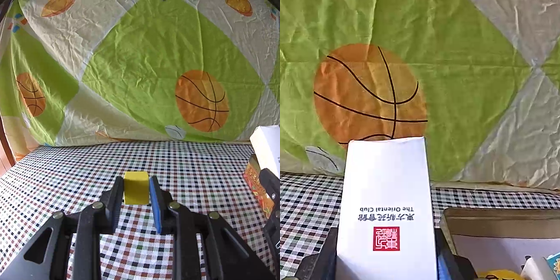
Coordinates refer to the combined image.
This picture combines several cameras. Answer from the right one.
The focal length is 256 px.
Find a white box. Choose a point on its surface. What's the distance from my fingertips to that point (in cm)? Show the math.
Where the fingertips would meet: pixel (385, 239), depth ≈ 12.9 cm
White box: pixel (386, 211), depth ≈ 10.9 cm
Ahead = object depth - fingertip depth = 10.9 - 12.9 = -2.0 cm
Right of the fingertips ≈ 0.0 cm
Down from the fingertips ≈ -1.8 cm
Total distance = √(ahead² + right² + down²) = √((-2.0)² + 0.0² + (-1.8)²) = 2.7 cm
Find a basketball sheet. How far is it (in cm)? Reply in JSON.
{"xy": [381, 20], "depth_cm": 28.7}
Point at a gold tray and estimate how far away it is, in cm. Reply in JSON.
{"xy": [518, 215], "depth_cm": 25.7}
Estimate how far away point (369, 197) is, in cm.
11.4
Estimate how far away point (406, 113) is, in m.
0.336
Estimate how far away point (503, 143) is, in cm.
35.8
